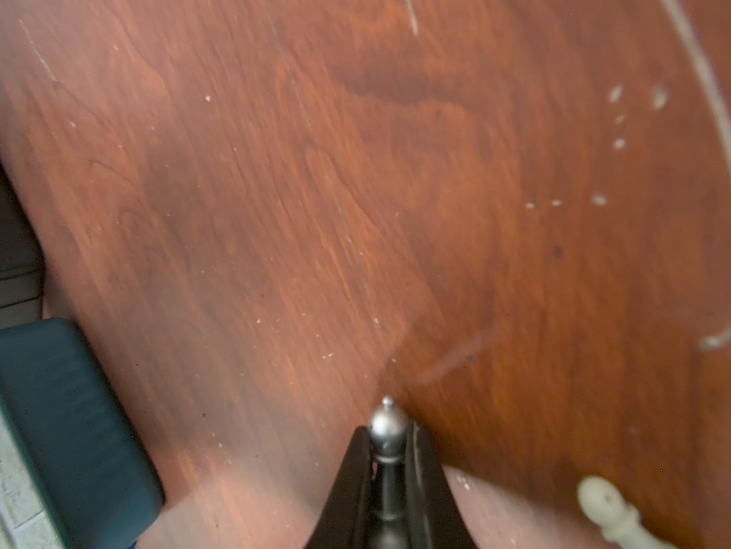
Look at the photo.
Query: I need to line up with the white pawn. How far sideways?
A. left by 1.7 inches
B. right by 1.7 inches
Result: B
